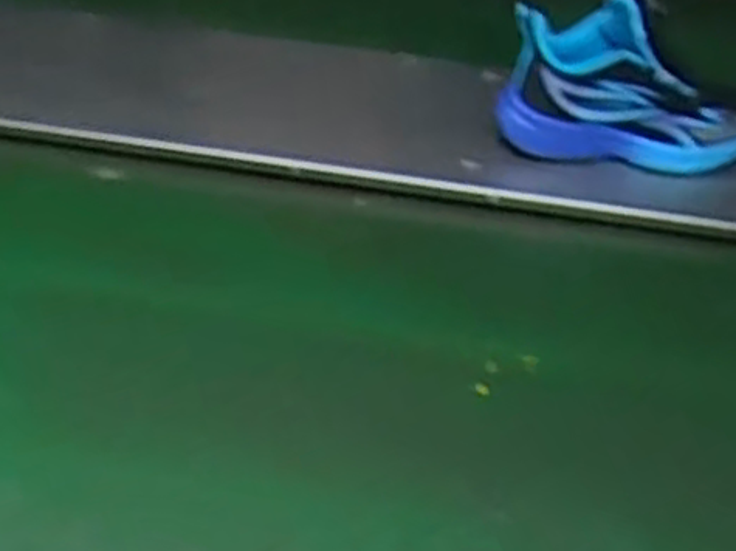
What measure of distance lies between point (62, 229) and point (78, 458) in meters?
0.231

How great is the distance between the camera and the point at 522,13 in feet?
3.004

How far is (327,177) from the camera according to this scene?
0.908 m

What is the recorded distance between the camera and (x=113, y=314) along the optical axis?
784mm

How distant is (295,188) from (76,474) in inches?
12.91

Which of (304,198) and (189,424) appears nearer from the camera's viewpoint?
(189,424)

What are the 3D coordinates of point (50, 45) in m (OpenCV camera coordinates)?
(-0.358, -0.259, 1.165)

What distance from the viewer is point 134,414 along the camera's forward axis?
726 mm

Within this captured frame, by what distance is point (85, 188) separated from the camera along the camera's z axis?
886 mm

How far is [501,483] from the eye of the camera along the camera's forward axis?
0.658 m

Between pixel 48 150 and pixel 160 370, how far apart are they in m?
0.293

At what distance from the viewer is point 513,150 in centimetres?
94.7

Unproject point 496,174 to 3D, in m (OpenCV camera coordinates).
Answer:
(0.124, -0.097, 0.957)

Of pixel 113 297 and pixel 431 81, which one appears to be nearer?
pixel 113 297

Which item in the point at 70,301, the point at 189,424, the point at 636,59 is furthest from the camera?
the point at 636,59

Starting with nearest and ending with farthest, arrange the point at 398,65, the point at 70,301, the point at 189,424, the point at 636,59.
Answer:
the point at 189,424
the point at 70,301
the point at 636,59
the point at 398,65

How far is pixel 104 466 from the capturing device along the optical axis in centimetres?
69.2

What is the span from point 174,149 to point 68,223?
13.3 centimetres

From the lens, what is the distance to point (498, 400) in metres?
0.723

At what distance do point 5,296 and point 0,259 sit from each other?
0.042m

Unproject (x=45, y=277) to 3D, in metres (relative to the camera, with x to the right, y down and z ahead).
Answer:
(-0.258, 0.003, 0.814)

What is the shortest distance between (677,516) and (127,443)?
0.385 m

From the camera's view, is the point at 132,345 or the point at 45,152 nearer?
the point at 132,345
